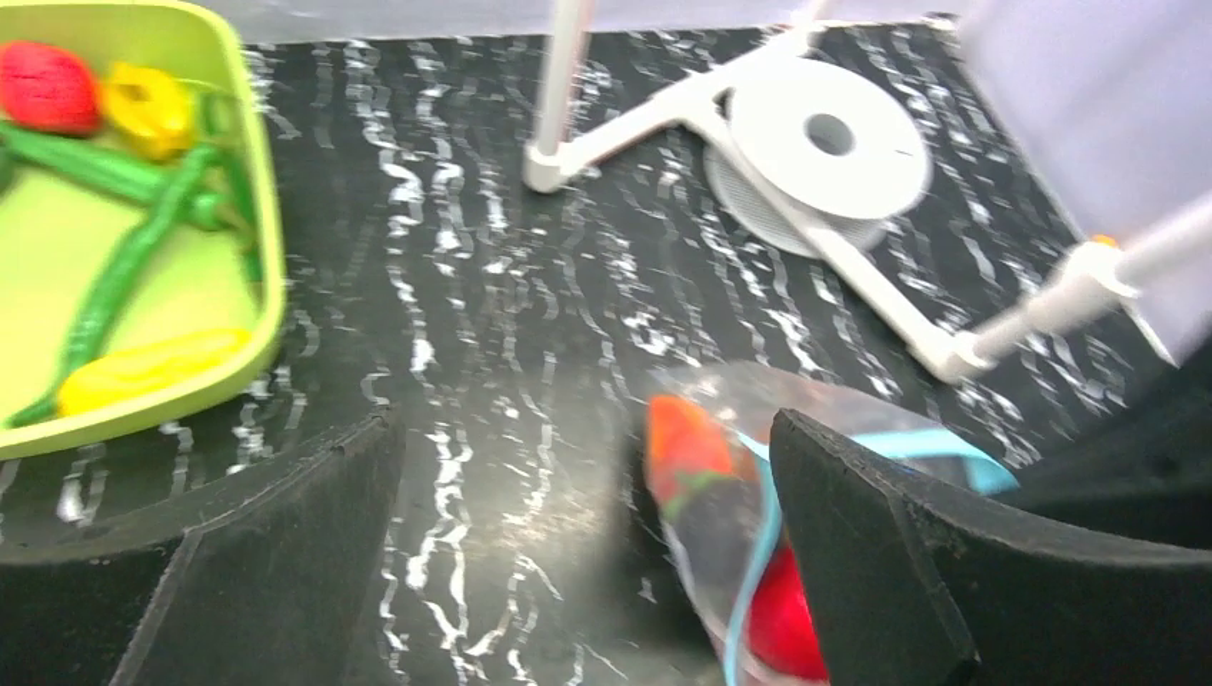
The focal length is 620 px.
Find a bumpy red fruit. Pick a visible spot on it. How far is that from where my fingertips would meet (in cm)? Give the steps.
Where the fingertips would meet: at (584, 422), depth ≈ 14.9 cm
Bumpy red fruit: at (47, 85), depth ≈ 45.9 cm
Ahead = object depth − fingertip depth = 45.9 − 14.9 = 31.0 cm
Right of the fingertips ≈ -40.9 cm
Down from the fingertips ≈ -21.6 cm
Distance = √(ahead² + right² + down²) = √(31.0² + (-40.9)² + (-21.6)²) = 55.7 cm
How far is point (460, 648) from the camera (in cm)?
40.0
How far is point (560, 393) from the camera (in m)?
0.490
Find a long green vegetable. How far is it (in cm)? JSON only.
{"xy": [145, 236], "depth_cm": 44.4}
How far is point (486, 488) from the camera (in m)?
0.448
